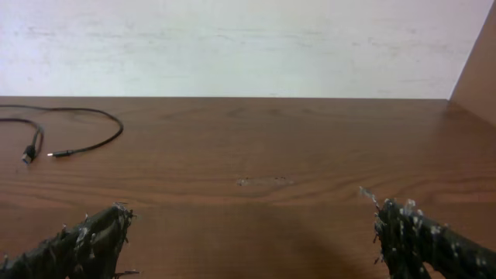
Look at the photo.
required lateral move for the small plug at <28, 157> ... Left
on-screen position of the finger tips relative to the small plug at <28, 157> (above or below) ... Below
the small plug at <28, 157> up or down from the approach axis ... Down
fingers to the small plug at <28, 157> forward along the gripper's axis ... 26.2 cm
